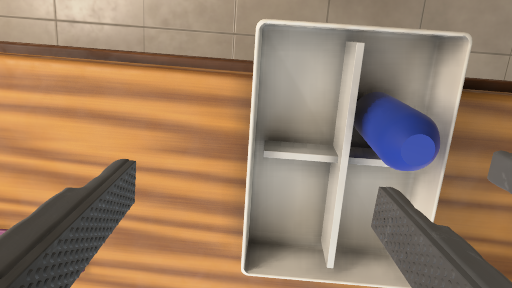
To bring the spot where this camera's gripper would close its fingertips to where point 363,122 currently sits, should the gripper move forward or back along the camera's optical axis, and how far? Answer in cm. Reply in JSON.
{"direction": "forward", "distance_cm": 29.6}

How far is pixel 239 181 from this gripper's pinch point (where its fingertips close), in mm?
415

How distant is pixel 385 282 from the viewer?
0.563 meters

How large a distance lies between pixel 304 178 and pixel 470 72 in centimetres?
95.6

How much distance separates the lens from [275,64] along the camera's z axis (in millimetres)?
562

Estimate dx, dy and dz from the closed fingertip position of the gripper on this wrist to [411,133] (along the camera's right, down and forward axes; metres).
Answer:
(0.161, -0.038, 0.193)

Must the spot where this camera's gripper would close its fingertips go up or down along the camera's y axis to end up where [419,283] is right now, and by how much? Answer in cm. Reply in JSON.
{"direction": "down", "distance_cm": 2.8}

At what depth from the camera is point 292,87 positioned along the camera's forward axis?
570mm

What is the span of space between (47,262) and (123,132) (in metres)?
0.519

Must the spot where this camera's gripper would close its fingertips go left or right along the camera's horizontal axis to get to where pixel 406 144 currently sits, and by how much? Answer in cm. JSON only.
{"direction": "right", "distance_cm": 15.7}

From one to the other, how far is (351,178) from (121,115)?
373 millimetres

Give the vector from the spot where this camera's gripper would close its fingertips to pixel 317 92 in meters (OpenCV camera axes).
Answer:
(0.091, -0.103, 0.363)

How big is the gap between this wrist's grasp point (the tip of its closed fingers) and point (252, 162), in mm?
356

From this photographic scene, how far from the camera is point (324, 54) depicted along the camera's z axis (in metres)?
0.554

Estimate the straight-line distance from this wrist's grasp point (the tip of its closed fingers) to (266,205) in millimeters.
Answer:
425

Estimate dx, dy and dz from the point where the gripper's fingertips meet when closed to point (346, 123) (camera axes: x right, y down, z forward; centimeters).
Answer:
(11.8, -5.4, 29.5)

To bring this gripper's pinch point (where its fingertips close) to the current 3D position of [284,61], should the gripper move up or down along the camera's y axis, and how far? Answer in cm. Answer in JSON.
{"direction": "up", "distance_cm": 14.7}

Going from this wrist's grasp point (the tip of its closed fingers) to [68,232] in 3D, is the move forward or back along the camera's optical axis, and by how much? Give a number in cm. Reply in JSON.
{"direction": "back", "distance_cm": 8.0}

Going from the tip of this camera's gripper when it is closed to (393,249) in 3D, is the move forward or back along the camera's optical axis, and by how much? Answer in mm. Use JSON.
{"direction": "back", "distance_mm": 28}

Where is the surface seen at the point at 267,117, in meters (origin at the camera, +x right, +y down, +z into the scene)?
(0.017, -0.040, 0.584)
